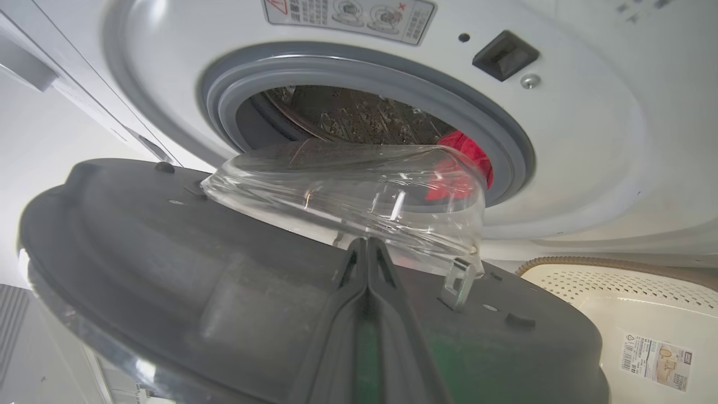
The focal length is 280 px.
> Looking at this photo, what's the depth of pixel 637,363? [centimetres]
38.1 centimetres or so.
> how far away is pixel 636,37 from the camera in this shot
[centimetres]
Roughly 11.4 centimetres.
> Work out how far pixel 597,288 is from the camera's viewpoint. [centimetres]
About 38.8 centimetres from the camera.
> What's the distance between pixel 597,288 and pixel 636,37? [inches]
Looks like 15.6 inches.
